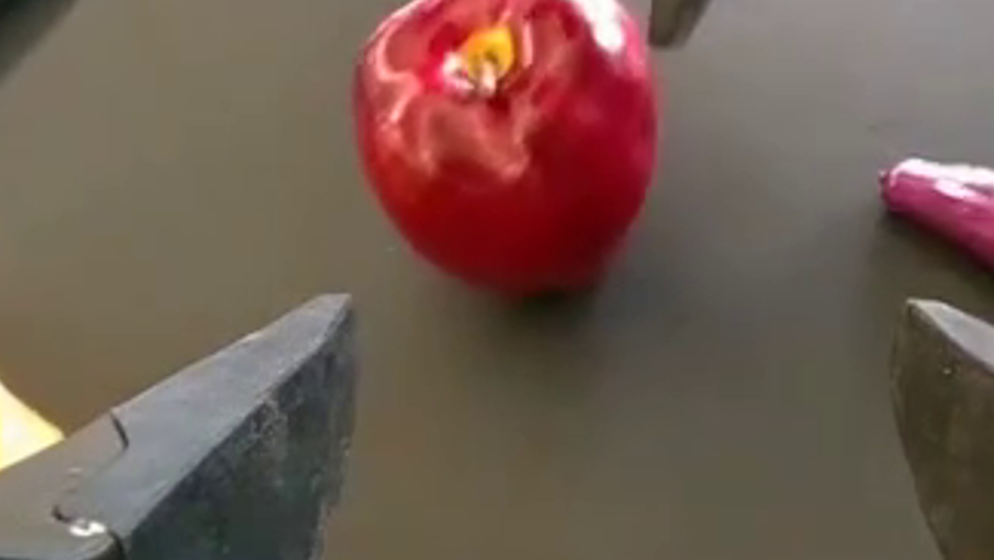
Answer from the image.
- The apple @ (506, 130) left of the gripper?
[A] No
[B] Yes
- B
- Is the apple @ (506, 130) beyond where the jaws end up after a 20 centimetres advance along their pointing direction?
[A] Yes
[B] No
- B
